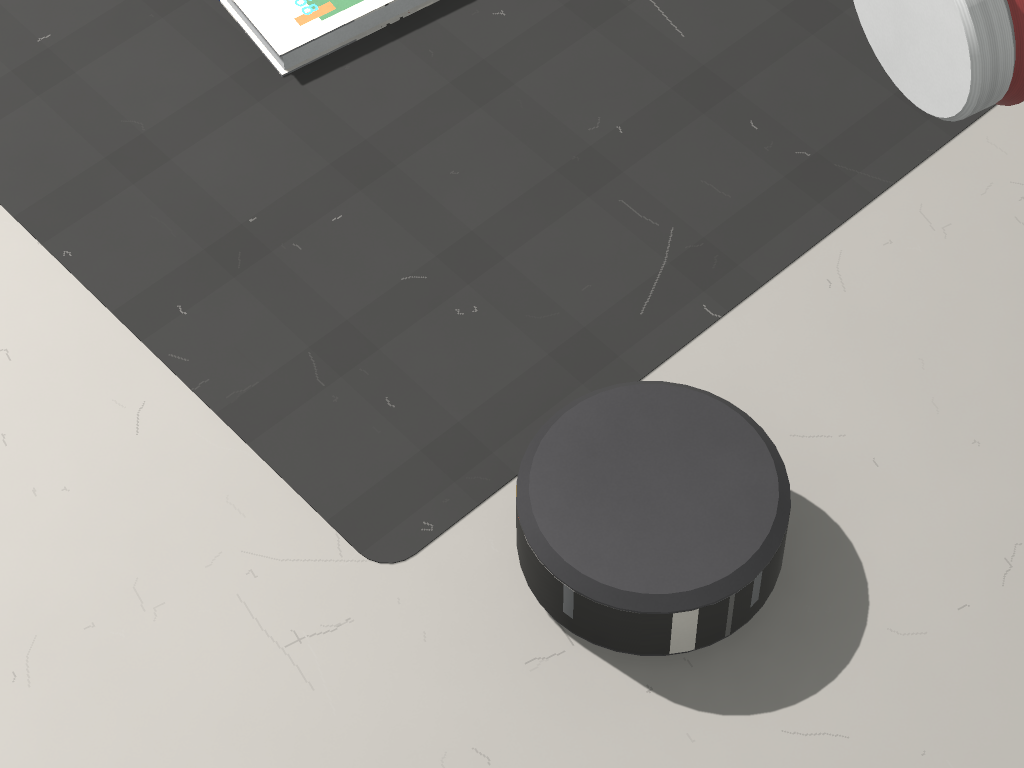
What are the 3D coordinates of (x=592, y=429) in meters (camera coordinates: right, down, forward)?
(0.025, 0.014, 0.760)

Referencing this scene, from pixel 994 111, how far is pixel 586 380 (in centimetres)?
19.1

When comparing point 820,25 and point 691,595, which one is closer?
point 691,595

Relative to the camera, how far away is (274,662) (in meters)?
0.75

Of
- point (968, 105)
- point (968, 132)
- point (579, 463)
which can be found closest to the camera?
point (968, 105)

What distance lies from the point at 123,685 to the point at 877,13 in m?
0.31

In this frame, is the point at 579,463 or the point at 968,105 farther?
the point at 579,463

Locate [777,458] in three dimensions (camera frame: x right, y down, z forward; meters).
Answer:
(0.083, 0.023, 0.755)

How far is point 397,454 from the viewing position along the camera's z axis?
797 millimetres

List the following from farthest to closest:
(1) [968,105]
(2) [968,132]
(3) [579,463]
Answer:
1. (2) [968,132]
2. (3) [579,463]
3. (1) [968,105]

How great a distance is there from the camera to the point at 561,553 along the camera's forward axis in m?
0.73

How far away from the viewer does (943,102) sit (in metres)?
0.70

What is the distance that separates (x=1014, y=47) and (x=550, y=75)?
0.824ft

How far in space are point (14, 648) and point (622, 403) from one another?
205 millimetres

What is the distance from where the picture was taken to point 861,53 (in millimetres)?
897

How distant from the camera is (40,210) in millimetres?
858

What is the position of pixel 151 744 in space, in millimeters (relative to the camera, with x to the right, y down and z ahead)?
(-109, 109, 737)

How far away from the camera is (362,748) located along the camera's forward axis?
0.74 meters

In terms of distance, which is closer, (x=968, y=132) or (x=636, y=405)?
(x=636, y=405)

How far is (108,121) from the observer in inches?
34.70

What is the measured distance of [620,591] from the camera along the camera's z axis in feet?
2.38

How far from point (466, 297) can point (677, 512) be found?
0.13 metres

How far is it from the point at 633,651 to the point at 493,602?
49 mm
